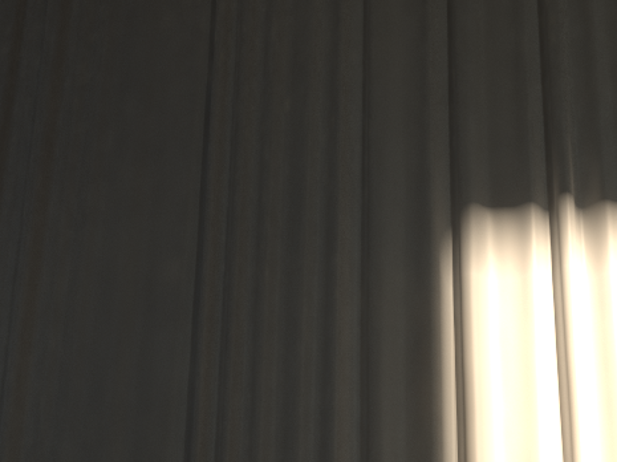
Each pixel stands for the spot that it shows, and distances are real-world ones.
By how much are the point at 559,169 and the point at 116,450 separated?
3.07 meters

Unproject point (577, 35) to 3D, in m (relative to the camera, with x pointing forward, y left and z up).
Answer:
(7.41, -1.69, 1.22)

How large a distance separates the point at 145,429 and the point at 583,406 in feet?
8.23

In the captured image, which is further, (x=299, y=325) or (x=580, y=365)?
(x=299, y=325)

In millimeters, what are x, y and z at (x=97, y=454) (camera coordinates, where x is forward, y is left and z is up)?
(6732, 1214, -1289)

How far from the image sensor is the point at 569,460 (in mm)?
6213

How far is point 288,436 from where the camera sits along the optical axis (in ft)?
21.6

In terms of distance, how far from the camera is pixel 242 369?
22.4 ft

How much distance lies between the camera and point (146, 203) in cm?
742

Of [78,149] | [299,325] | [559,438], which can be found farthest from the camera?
[78,149]

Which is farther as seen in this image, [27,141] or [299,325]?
[27,141]

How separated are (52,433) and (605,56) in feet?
13.3

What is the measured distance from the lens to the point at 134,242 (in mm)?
7303

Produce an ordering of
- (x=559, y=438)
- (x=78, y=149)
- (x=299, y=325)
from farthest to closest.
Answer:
(x=78, y=149), (x=299, y=325), (x=559, y=438)

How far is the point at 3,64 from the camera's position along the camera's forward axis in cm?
801

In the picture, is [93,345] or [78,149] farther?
[78,149]

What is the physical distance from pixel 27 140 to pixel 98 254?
3.33 feet

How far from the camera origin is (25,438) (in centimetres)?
690

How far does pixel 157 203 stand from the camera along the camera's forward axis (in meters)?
7.40

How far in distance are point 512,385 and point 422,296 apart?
753 millimetres

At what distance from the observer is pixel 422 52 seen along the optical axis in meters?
7.51

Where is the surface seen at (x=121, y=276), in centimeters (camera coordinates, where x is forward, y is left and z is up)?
(720, 112, -29)

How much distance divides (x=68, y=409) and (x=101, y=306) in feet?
2.17
